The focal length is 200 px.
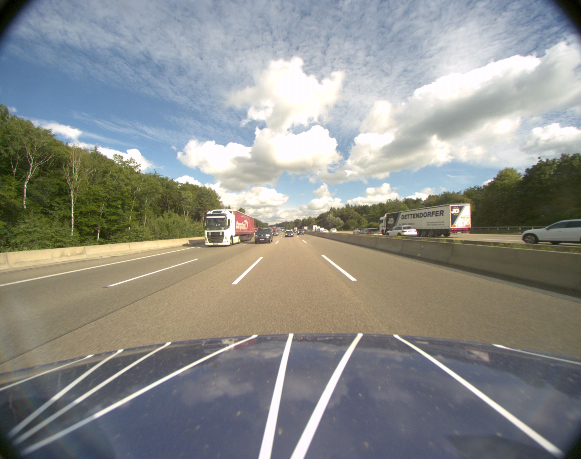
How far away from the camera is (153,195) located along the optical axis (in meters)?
47.3

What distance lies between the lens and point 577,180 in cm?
2923

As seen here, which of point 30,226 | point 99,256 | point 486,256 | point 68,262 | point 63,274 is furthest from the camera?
point 30,226

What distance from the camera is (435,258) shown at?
8.65 m

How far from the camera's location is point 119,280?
7501 millimetres

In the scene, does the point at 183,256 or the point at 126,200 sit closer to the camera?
the point at 183,256

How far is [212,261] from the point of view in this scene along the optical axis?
1152 centimetres

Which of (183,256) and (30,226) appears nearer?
(183,256)

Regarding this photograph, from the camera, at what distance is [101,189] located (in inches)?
1382

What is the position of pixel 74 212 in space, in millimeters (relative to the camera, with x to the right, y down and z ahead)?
(-32030, -2879, 30130)

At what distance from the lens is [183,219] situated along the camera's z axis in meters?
60.9

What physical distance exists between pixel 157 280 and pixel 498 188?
5015 cm

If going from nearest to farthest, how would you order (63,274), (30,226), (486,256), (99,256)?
(486,256), (63,274), (99,256), (30,226)

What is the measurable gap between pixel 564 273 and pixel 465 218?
22941 mm

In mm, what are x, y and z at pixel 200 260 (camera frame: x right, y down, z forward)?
(-5450, 1702, 12133)

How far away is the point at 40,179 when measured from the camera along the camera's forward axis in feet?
102

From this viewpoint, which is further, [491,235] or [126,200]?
[126,200]

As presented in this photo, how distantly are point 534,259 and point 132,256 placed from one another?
20.3 m

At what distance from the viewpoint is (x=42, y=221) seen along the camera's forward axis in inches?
979

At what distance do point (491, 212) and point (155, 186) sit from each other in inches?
2585

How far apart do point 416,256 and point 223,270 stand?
29.7ft

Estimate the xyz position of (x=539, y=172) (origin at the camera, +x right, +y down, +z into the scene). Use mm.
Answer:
(35835, -8525, 29494)

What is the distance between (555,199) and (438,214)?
1813 centimetres
